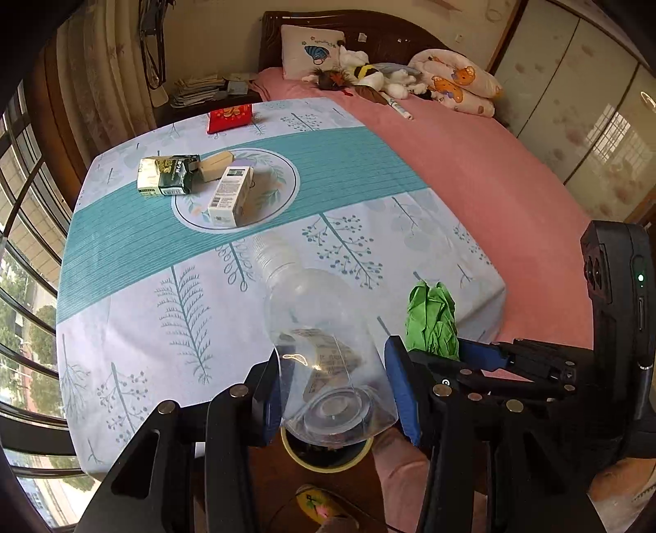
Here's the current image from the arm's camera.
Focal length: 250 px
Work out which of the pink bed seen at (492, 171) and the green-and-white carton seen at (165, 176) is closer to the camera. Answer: The green-and-white carton
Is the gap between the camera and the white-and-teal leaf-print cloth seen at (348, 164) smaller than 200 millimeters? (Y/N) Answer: N
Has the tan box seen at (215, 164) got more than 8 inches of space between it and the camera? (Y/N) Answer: Y
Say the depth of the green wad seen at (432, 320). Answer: 16.2 centimeters
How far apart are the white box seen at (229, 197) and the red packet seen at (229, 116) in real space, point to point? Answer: 27.2 centimeters
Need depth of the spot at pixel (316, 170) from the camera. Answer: 38.9 centimeters
